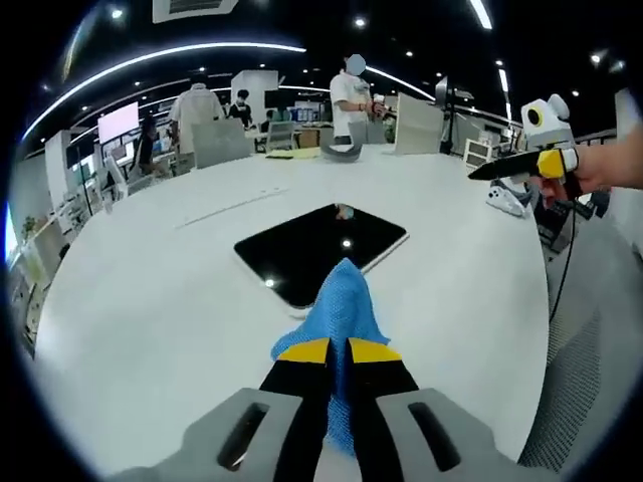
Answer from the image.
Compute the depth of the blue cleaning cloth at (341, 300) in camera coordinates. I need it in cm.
Roughly 13.7 cm.
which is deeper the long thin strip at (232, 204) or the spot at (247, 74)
The spot at (247, 74) is further.
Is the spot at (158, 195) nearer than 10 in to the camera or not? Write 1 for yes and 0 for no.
0
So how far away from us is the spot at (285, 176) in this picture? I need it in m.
About 0.604 m from the camera.
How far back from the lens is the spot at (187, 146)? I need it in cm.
152.6 cm from the camera.
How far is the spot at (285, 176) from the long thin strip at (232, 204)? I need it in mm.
Best guess: 231 mm.
